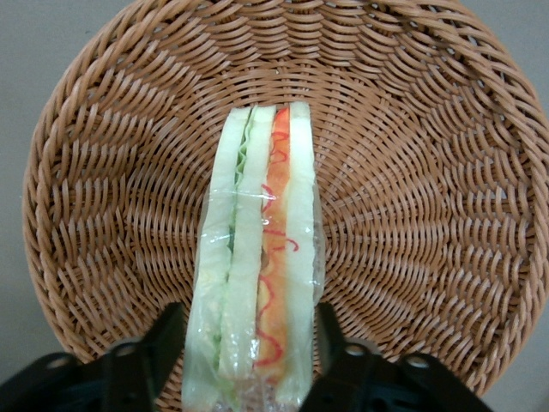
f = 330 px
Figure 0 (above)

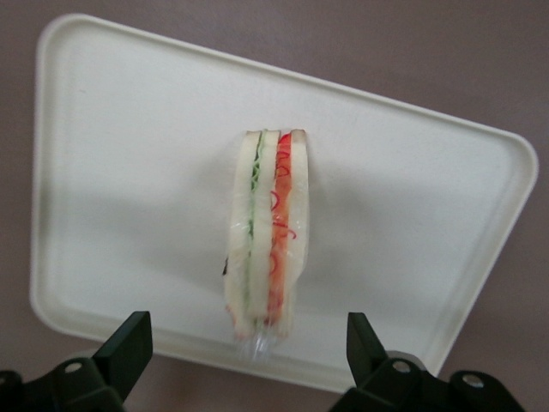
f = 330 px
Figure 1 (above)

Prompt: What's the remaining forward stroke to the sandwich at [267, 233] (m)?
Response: about 0.046 m

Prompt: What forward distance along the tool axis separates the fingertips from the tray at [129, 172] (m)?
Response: about 0.114 m

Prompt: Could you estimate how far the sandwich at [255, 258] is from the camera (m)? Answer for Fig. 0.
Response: about 0.137 m

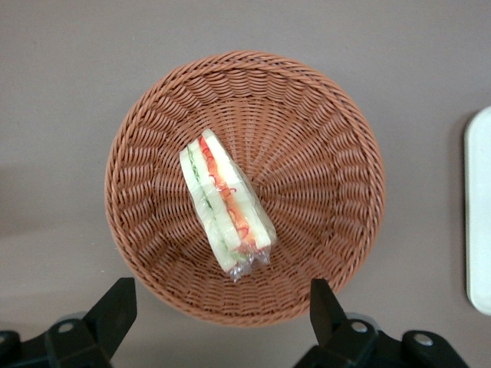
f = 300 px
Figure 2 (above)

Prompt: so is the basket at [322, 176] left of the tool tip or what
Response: no

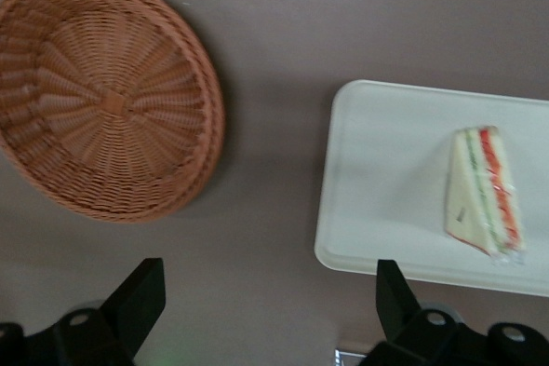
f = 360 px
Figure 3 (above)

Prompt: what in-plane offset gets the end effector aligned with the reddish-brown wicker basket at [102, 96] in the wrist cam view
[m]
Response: left 0.232 m; up 0.067 m

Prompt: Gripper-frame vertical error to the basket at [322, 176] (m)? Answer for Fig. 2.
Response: up 0.034 m

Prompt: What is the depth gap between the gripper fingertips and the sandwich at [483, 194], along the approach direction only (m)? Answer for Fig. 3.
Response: about 0.231 m

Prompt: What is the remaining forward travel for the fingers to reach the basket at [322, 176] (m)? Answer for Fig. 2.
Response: about 0.191 m

